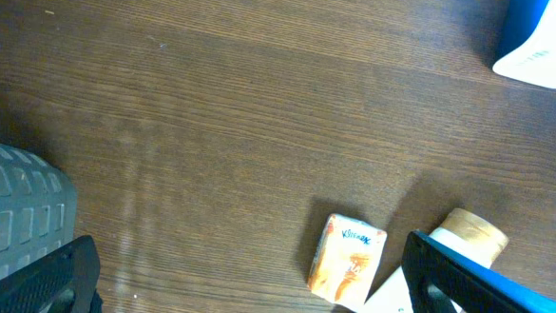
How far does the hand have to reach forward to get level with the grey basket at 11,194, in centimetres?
9.9
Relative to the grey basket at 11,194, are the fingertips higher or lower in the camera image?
lower
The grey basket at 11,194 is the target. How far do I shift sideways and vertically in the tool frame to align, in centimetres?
16.3 left, then 5.1 down
